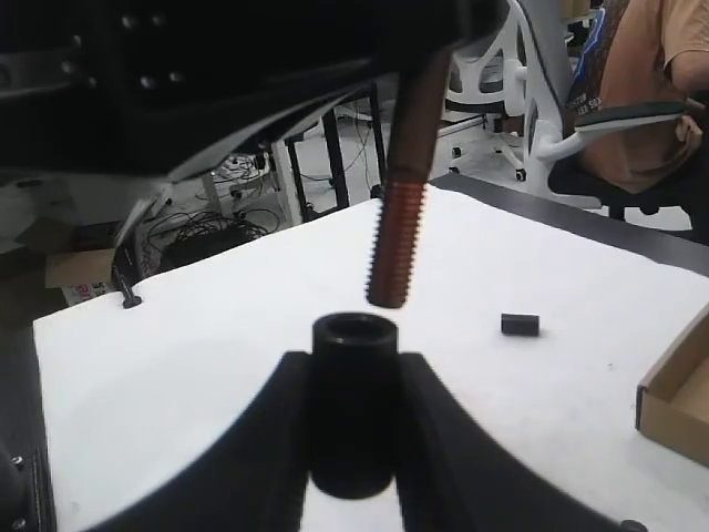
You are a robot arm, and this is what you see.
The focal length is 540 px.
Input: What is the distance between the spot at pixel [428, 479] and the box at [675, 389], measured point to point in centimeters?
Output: I get 41.0 centimetres.
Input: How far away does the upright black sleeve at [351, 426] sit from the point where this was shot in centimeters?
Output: Looks like 10.3 centimetres.
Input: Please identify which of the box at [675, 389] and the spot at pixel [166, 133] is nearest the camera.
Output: The closer one is the spot at pixel [166, 133].
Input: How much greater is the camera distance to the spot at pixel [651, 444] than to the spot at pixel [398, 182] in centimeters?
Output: Depth difference is 26.8 centimetres.
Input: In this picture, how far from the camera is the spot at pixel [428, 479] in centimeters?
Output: 8.0 centimetres from the camera.
